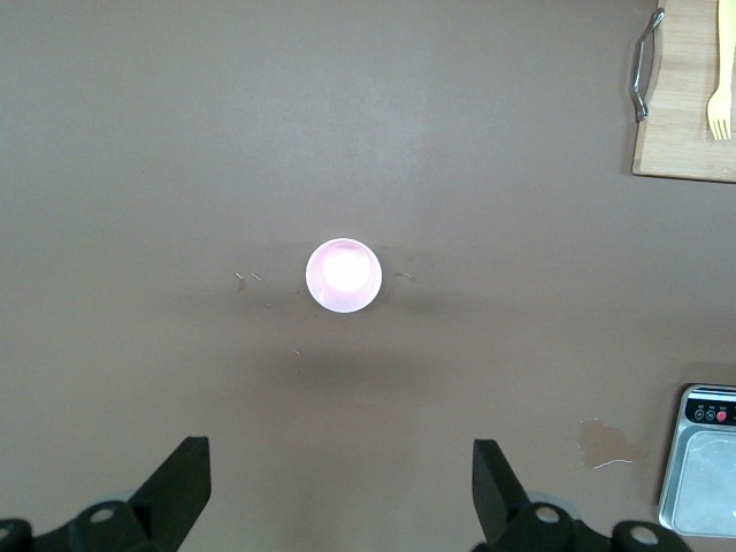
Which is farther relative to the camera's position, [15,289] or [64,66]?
[15,289]

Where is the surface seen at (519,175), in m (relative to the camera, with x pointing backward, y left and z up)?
(-0.520, -0.173, 0.124)

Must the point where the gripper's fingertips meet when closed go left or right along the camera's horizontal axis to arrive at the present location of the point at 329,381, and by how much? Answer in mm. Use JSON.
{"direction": "left", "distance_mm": 42}

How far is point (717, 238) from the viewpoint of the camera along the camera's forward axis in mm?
542

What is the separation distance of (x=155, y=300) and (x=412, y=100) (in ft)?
1.246

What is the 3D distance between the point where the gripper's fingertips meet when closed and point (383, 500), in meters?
0.481

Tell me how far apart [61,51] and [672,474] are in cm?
88.3

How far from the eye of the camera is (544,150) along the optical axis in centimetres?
51.6

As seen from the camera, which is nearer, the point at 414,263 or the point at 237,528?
the point at 414,263

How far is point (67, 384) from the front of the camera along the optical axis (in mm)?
543

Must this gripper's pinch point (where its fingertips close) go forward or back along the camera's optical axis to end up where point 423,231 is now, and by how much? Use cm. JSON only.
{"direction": "forward", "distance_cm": 36.3}

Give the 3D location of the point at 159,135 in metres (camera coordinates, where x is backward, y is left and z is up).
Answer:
(-0.496, 0.238, 0.164)

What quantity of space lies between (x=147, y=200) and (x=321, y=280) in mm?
222

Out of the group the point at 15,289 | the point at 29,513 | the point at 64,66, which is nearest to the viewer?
the point at 64,66

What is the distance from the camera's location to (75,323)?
0.530m

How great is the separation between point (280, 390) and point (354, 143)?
1.022 ft

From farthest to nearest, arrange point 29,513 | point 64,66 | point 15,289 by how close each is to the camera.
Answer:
point 29,513 > point 15,289 > point 64,66

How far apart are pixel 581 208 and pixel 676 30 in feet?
0.706

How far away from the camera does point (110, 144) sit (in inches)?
19.53

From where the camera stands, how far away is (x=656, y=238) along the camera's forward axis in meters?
0.539

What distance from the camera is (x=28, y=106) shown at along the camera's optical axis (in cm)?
48.6

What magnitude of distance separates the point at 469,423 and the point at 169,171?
47.5 centimetres

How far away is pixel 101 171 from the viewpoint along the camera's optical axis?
501 mm

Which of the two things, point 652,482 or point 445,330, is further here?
point 652,482

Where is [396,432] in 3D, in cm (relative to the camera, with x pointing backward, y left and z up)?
(-57.0, -3.1, -19.4)

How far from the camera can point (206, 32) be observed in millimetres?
480

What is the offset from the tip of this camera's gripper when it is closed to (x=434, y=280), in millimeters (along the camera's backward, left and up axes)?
(-374, -86, 64)
